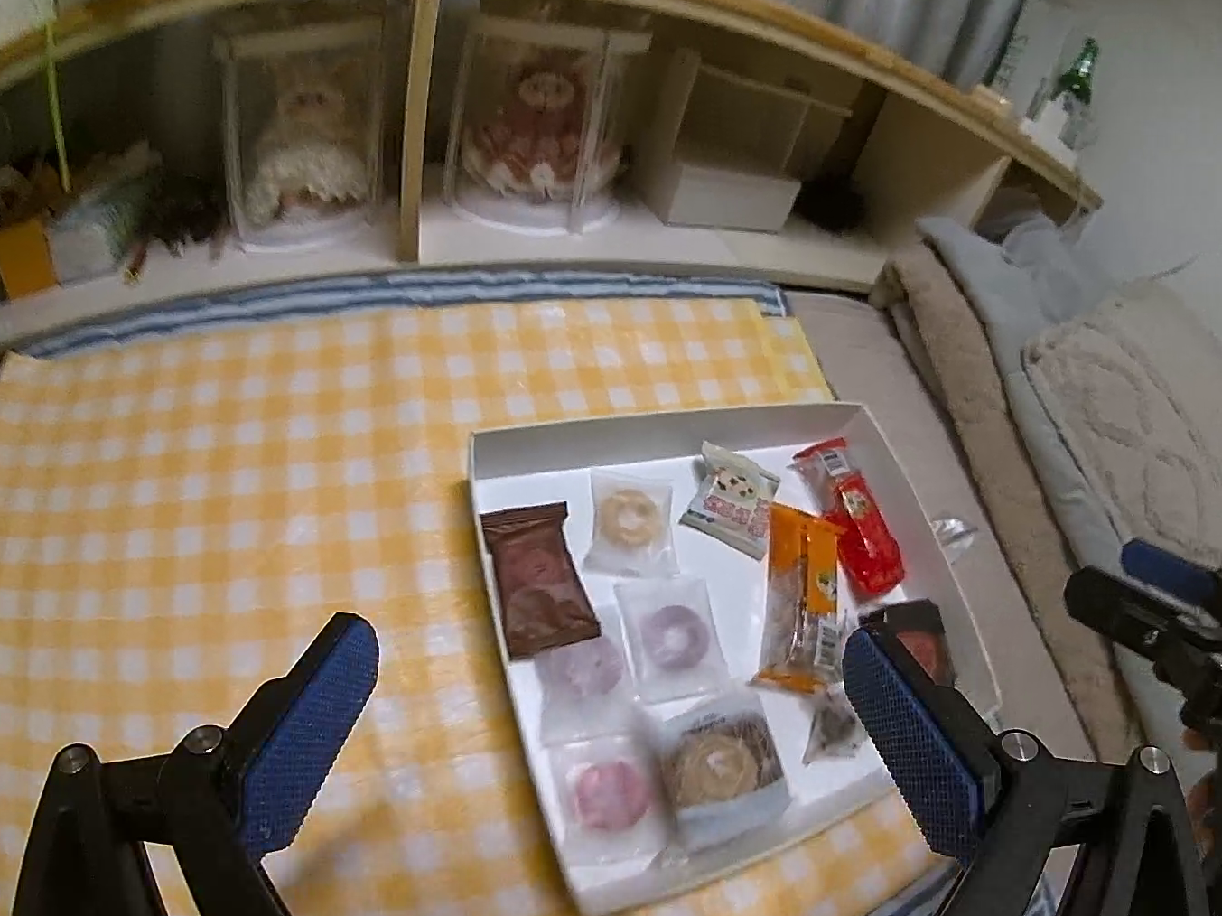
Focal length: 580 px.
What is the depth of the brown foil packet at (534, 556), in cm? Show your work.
Real size ~ 8.5 cm
Endpoints: (523, 507), (556, 646)
Size in the image = sqrt((556 - 523)**2 + (646 - 507)**2) = 143 px
Distance = focal length * real size / size in the image = 580 * 8.5 / 143 = 34.5 cm
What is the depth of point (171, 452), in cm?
30.4
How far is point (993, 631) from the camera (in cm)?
42.0
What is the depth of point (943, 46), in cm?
63.2
